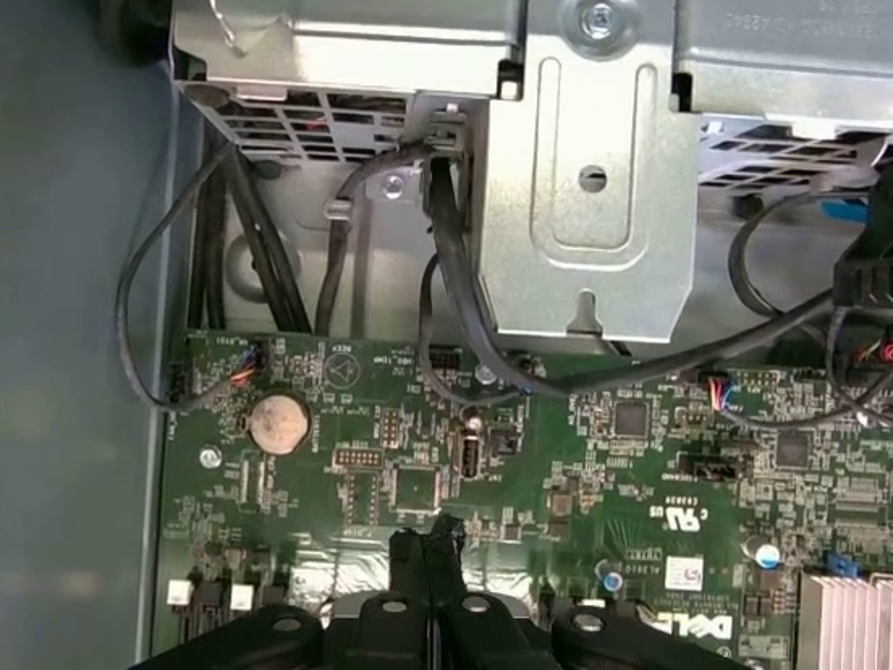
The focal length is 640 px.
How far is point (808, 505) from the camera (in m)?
0.225
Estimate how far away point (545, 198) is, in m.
0.144
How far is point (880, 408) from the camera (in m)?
0.226
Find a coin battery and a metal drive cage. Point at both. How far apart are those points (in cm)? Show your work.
Coin battery: pixel (277, 421), depth ≈ 21.9 cm
Metal drive cage: pixel (596, 136), depth ≈ 14.4 cm
Difference across the image ≈ 11.6 cm
Depth difference = 21.9 - 14.4 = 7.5 cm
Straight-line distance = sqrt(difference across the image^2 + depth difference^2) = sqrt(11.6^2 + 7.5^2) = 13.8 cm
